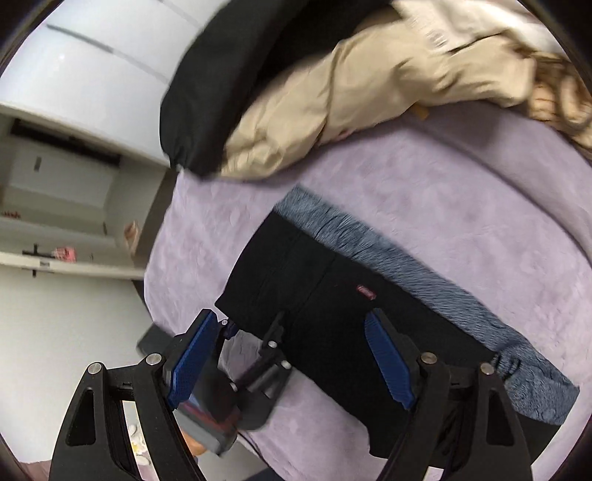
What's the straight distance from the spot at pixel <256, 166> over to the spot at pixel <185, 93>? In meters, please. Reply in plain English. The distance of the spot at pixel <256, 166> from the spot at pixel <185, 93> is about 0.197 m.
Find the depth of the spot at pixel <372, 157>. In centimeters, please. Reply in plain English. The spot at pixel <372, 157> sits 27.0 cm from the camera.
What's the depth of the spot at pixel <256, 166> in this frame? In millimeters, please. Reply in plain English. From where the picture was taken, the spot at pixel <256, 166> is about 303 mm away.
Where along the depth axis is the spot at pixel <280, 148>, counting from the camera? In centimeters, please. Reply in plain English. The range from the camera to the spot at pixel <280, 148> is 26.5 cm.
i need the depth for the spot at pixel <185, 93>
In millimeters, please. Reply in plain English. The distance from the camera to the spot at pixel <185, 93> is 282 mm.
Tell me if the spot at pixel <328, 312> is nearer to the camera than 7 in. No
